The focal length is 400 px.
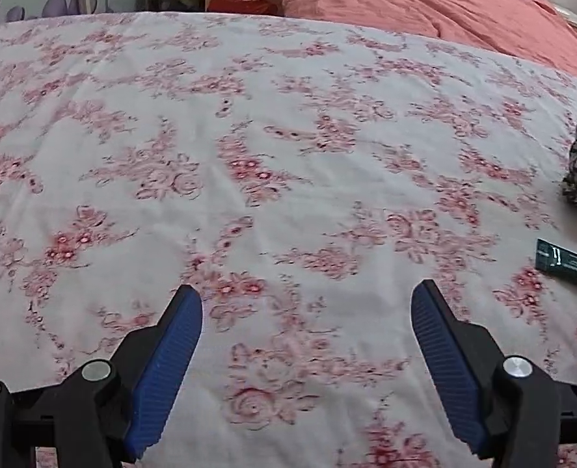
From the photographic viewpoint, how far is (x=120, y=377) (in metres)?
0.077

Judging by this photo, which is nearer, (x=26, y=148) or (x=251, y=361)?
(x=251, y=361)

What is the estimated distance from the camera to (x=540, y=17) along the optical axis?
146.4 centimetres

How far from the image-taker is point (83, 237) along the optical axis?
182mm

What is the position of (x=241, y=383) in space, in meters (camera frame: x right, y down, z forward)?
(-0.018, 0.059, 0.148)

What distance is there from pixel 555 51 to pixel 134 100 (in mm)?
1605

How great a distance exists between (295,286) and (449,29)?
1.289 meters

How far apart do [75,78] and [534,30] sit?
177.0cm

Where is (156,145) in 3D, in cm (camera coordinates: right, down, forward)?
(-8.0, -5.2, 22.9)

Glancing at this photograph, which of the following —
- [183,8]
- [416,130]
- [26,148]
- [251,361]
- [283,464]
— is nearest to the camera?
[283,464]

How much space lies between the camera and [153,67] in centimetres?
28.9

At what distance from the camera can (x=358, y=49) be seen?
343mm

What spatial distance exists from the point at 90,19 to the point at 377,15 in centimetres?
100.1

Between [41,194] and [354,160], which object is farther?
[354,160]

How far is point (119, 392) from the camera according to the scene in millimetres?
75

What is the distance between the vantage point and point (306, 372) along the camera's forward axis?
0.504 ft

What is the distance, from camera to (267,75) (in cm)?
29.2
